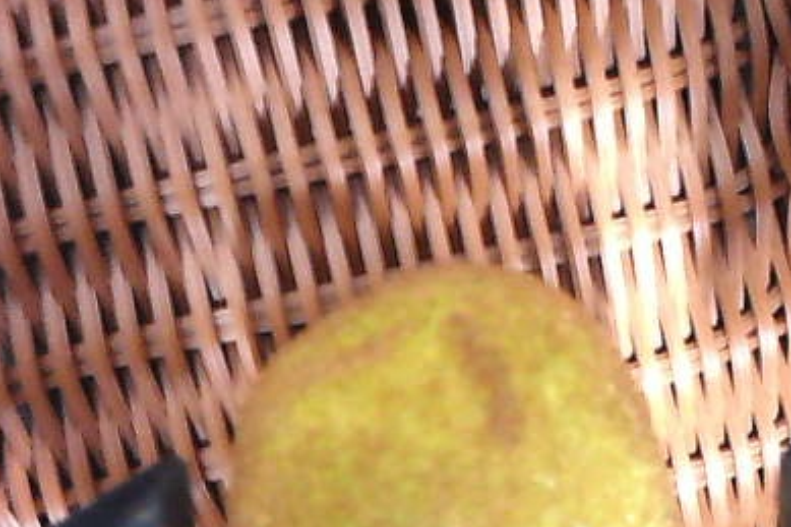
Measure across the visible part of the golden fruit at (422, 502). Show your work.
Physical size ≈ 5.3 cm
Edges: (228, 502), (674, 502)
Apparent size = 674 − 228 = 446 px
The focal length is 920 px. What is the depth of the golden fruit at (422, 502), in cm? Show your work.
Depth = focal length × physical size / apparent size = 920 × 5.3 / 446 = 10.9 cm
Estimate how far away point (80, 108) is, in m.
0.134
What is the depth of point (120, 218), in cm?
13.8
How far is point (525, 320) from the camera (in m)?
0.108
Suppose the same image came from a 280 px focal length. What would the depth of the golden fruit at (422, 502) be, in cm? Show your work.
Depth = focal length × physical size / apparent size = 280 × 5.3 / 446 = 3.3 cm
